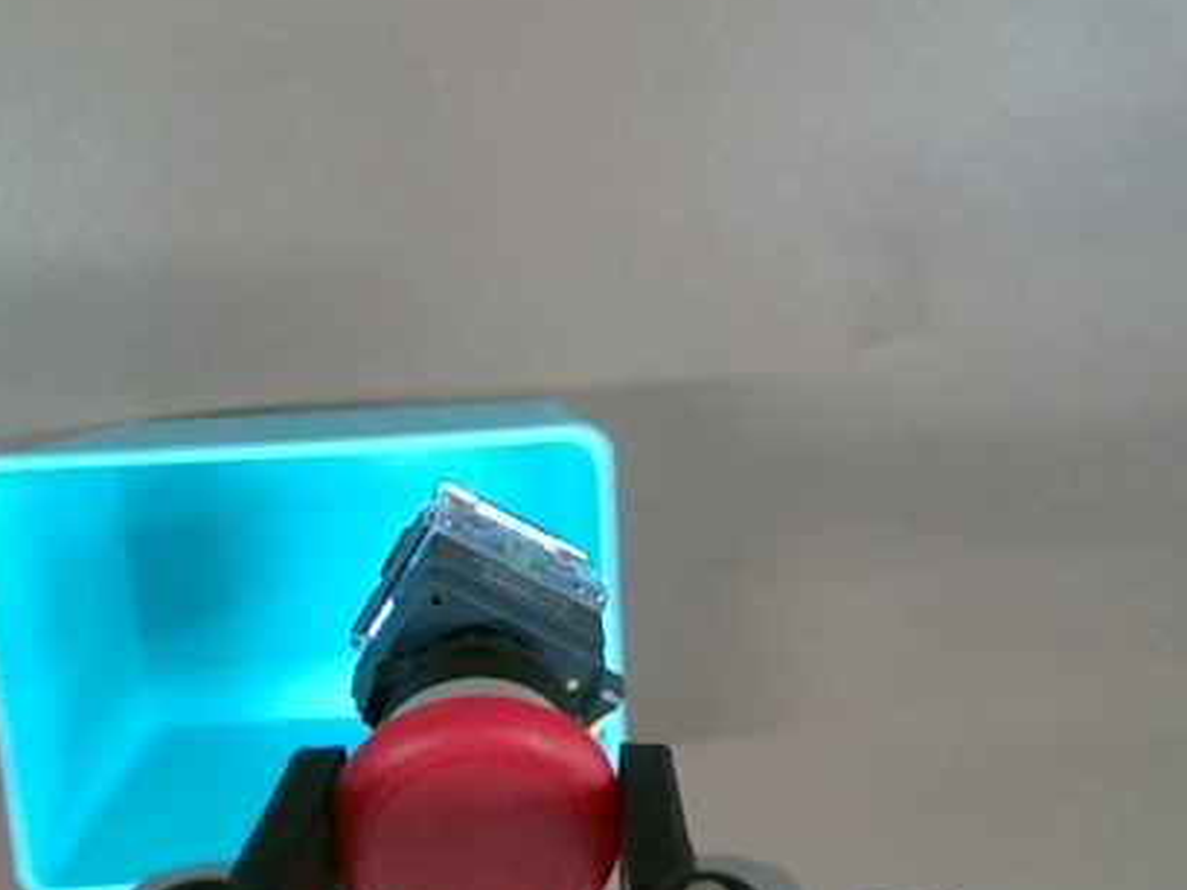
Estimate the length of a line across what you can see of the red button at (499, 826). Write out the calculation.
Physical size ~ 3.5 cm
Opposite edges: (336, 826), (618, 826)
Apparent size = 618 - 336 = 282 px
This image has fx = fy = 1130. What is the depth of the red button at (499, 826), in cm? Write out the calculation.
Distance = focal length * physical size / apparent size = 1130 * 3.5 / 282 = 14.0 cm
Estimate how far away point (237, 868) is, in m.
0.127
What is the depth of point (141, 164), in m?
0.302
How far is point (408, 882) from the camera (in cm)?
14.0
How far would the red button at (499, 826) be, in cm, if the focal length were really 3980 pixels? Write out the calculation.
Distance = focal length * physical size / apparent size = 3980 * 3.5 / 282 = 49.4 cm
